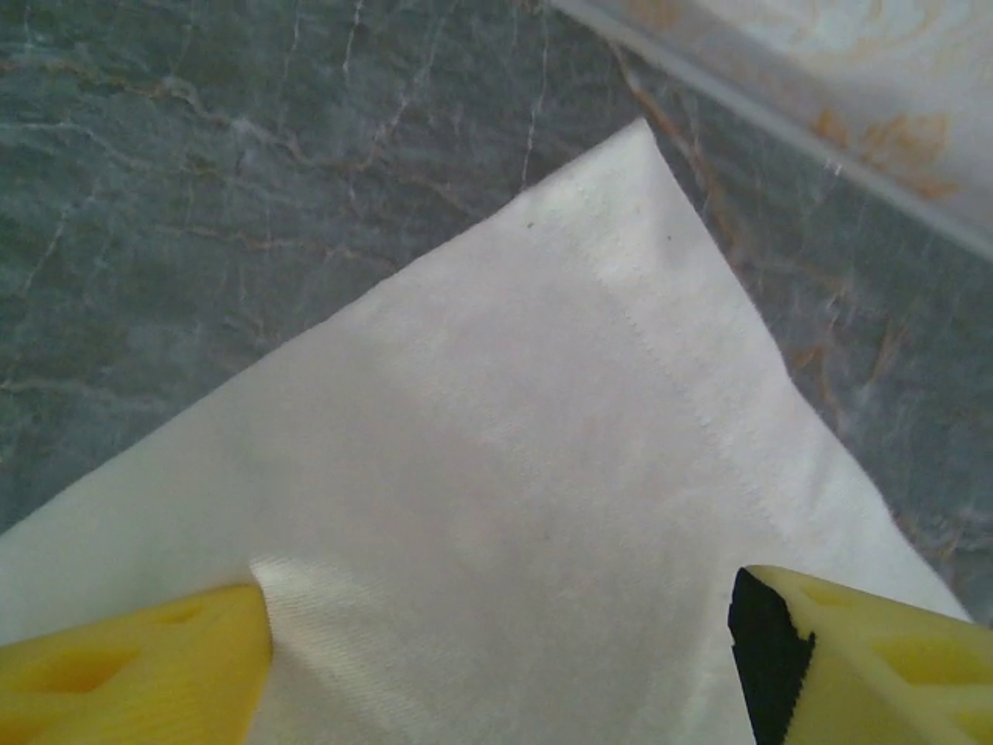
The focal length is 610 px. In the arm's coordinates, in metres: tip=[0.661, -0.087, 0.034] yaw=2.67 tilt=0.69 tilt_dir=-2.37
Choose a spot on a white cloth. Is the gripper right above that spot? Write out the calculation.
White cloth: at (494, 489)
Where the gripper would land: (479, 588)
Offset right in the picture ≈ 0.003 m
Offset up in the picture ≈ 0.017 m
Picture right, in the arm's axes = (cos(yaw), sin(yaw)) = (cos(2.67), sin(2.67)) = (-0.891, 0.454)
Picture up, in the arm's axes = (-sin(yaw), cos(yaw)) = (-0.454, -0.891)
Move = offset right × picture right + offset up × picture up = 0.003 × (-0.891, 0.454) + 0.017 × (-0.454, -0.891) = (-0.010, -0.014) m
New position = tip + move = (0.661, -0.087) + (-0.010, -0.014) = (0.651, -0.101) m
Distance to move = √((-0.010)² + (-0.014)²) = 0.017 m
Lined up (within 0.02 m)? 0.017 < 0.02, so yes
